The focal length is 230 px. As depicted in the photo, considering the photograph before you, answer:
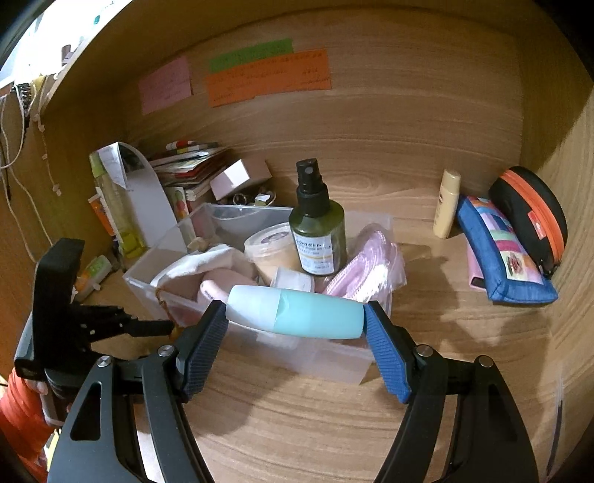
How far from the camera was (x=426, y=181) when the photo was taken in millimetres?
303

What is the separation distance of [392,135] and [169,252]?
34.3 centimetres

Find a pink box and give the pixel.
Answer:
(241, 173)

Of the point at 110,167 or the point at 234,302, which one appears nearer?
the point at 234,302

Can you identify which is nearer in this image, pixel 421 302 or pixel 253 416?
pixel 253 416

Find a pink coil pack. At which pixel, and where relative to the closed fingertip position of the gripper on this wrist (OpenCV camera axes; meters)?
[371, 275], offset (0.051, -0.018, 0.016)

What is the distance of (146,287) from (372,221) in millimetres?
241

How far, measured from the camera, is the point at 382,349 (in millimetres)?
83

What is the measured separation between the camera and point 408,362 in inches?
2.53

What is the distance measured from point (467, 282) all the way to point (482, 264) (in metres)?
0.042

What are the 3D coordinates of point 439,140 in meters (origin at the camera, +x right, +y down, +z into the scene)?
(0.212, -0.154, 0.258)

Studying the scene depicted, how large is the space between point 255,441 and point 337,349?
0.110 metres

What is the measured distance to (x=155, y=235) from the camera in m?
0.367

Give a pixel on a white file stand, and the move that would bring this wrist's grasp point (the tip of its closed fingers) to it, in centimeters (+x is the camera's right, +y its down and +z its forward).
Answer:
(149,201), offset (-23.8, -11.2, 19.1)

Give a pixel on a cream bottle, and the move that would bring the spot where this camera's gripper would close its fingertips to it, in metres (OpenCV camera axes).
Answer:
(447, 204), offset (0.214, -0.095, 0.133)

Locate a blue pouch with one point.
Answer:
(501, 256)

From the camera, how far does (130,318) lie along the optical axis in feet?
0.613

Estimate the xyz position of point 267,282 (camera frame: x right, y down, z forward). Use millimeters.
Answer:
(-25, 35, 224)

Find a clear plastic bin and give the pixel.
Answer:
(334, 360)

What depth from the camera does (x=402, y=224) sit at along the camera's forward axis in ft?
1.123

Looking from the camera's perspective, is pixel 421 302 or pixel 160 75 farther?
pixel 160 75

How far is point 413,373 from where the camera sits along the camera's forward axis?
0.061m

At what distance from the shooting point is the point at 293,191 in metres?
0.383
